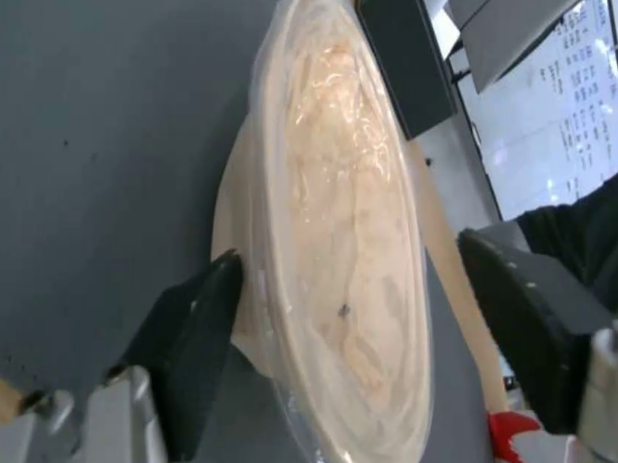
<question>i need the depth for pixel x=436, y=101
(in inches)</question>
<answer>22.9</answer>
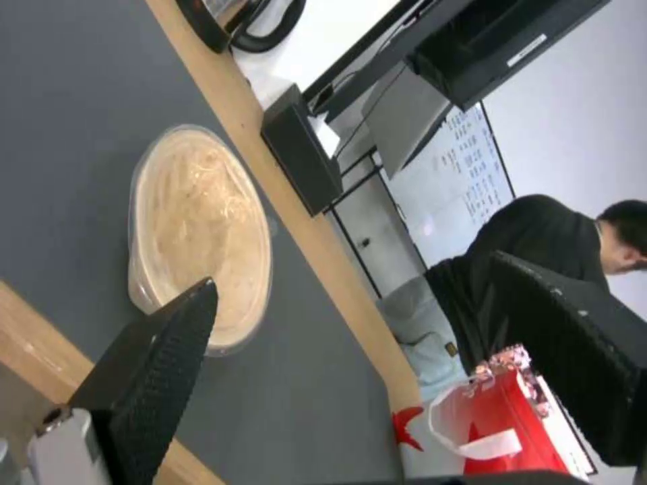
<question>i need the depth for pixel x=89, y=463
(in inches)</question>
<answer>2.4</answer>
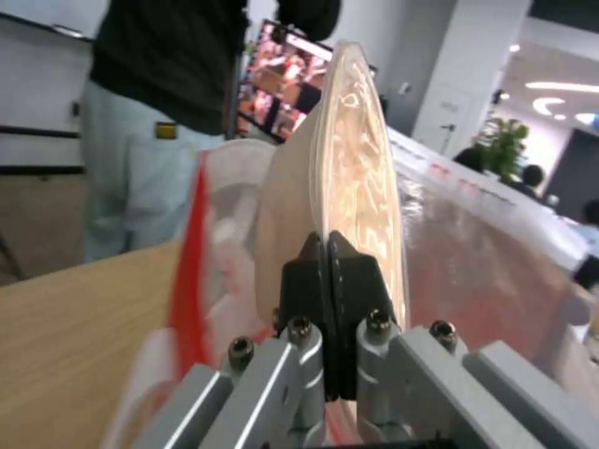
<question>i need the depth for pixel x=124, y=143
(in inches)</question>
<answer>27.9</answer>
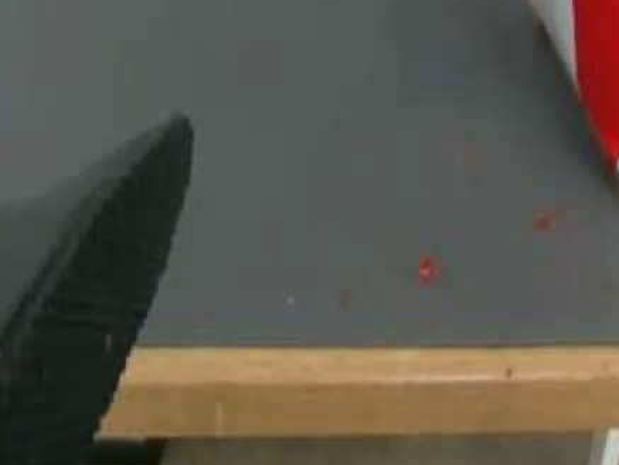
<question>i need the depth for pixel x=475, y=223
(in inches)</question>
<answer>12.9</answer>
